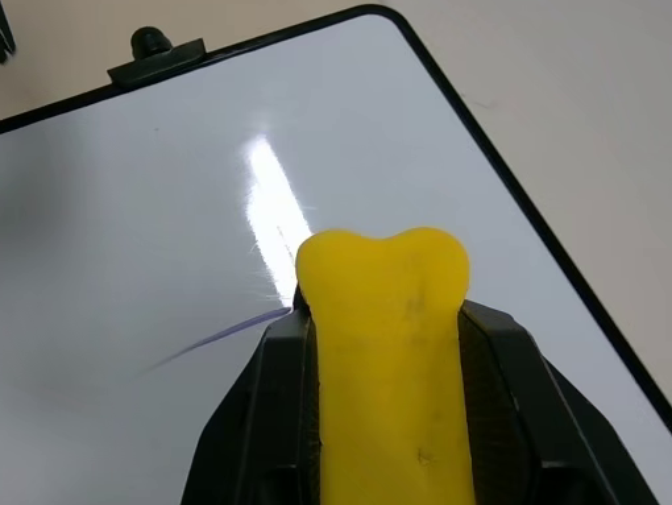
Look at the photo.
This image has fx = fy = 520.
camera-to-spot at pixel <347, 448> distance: 8.2 centimetres
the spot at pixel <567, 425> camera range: 6.5 centimetres
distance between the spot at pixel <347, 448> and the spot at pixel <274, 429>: 2.2 centimetres
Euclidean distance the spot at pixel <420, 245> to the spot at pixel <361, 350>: 2.6 centimetres
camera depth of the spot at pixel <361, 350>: 9.1 centimetres
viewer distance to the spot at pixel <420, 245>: 10.4 centimetres
